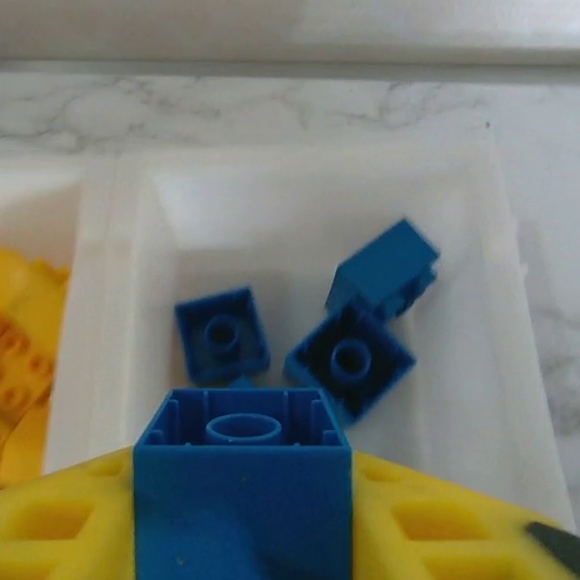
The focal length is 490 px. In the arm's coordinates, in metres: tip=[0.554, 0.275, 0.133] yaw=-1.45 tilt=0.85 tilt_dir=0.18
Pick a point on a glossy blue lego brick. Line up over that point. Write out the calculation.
Glossy blue lego brick: at (244, 470)
Going straight down, the gripper lands at: (245, 474)
Gap right in the image ≈ 0.002 m
Gap up in the image ≈ -0.001 m
Image right, in the arm's axes = (cos(yaw), sin(yaw)) = (cos(-1.45), sin(-1.45)) = (0.121, -0.993)
Image up, in the arm's axes = (-sin(yaw), cos(yaw)) = (0.993, 0.121)
Move = gap right × image right + gap up × image up = 0.002 × (0.121, -0.993) + (-0.001) × (0.993, 0.121) = (-0.001, -0.002) m
New position = tip + move = (0.554, 0.275) + (-0.001, -0.002) = (0.553, 0.273) m
Distance to move = √((-0.001)² + (-0.002)²) = 0.002 m
Lined up before moving (within 0.02 m)? 0.002 < 0.02, so yes
